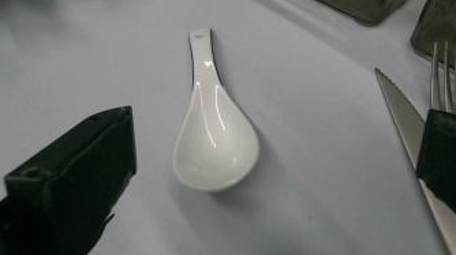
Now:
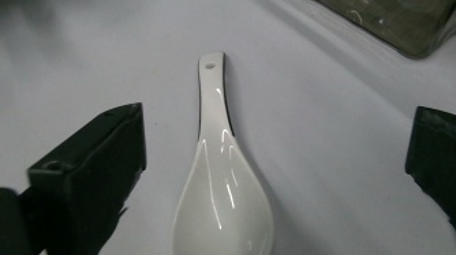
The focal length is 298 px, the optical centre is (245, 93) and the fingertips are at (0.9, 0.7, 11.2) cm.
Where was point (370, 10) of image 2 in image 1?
out of view
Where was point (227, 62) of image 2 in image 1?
[213, 35]
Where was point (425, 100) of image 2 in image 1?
[378, 55]
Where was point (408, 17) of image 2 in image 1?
out of view
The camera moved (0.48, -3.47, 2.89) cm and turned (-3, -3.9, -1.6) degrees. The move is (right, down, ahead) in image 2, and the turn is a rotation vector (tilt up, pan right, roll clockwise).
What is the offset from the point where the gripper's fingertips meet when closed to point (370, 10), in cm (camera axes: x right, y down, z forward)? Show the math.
Match in image 1: out of view, so can't triangulate
Estimated depth ≈ 17.0 cm
Right of the camera = (x - centre x) · depth / focal length = (370 - 245) · 17.0 / 298 = 7.1 cm
Down from the camera = (y - centre y) · depth / focal length = (10 - 93) · 17.0 / 298 = -4.7 cm
Offset = (right, down, depth) - fingertips = (7.1, -4.7, 17.0) - (0.9, 0.7, 11.2) = (6.2, -5.4, 5.8) cm
Would closing now pinch that exact spot? no
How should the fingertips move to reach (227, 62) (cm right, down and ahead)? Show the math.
Match in image 1: (213, 35)
Lens distortion: small
Corrected for the turn = (213, 35) rotated by (3, 3.9, 1.6) degrees = (235, 18)
Parallax in y = 18 - 62 = -44 px
Pixels from centre = 18 - 93 = -75 px
Depth = (focal length · move down - pixels from centre · move ahead) / parallax = (298 · (-3.47) - (-75) · 2.89) / (-44) = (-1034.06 - (-216.75)) / (-44) = -817.31 / (-44) = 18.6 cm
Right of the camera = (x - centre x) · depth / focal length = (227 - 245) · 18.6 / 298 = -1.1 cm
Down from the camera = (y - centre y) · depth / focal length = (62 - 93) · 18.6 / 298 = -1.9 cm
Offset = (right, down, depth) - fingertips = (-1.1, -1.9, 18.6) - (0.9, 0.7, 11.2) = (-2.0, -2.6, 7.4) cm
Would closing now pinch that exact spot? no
